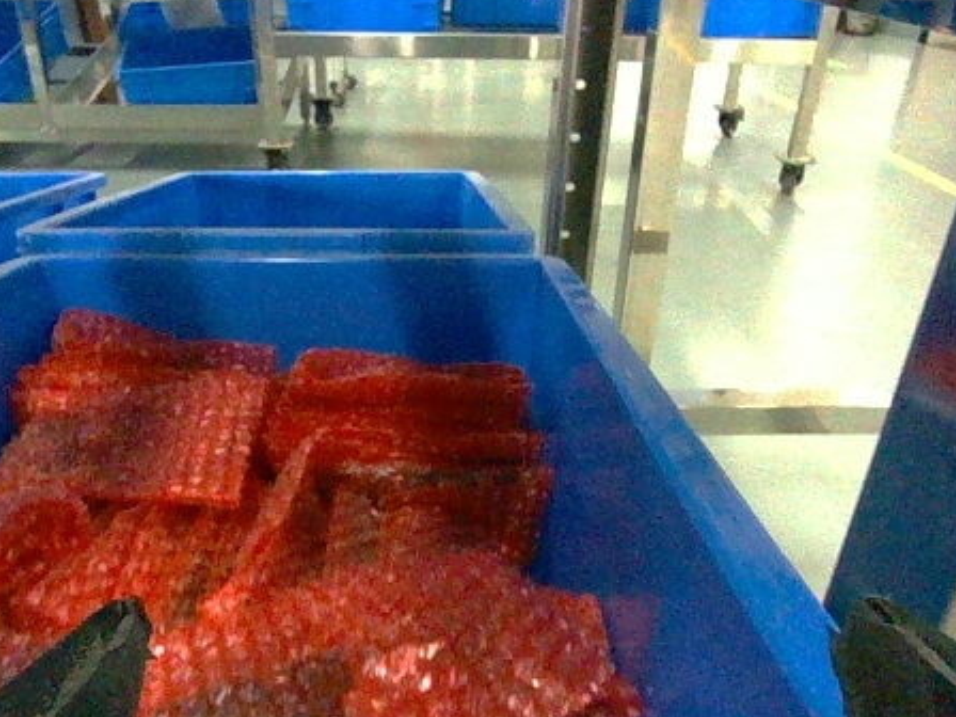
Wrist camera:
Q1. How far do the fingertips need to slide left or right to match up with the bubble-wrap bin at (673, 538)?
[a] right by 0.063 metres [b] left by 0.063 metres
A1. a

Q2. Distance the end effector must still advance to come level with the bubble-wrap bin at (673, 538)?
[a] 0.205 metres [b] 0.115 metres [c] 0.065 metres
A2. b

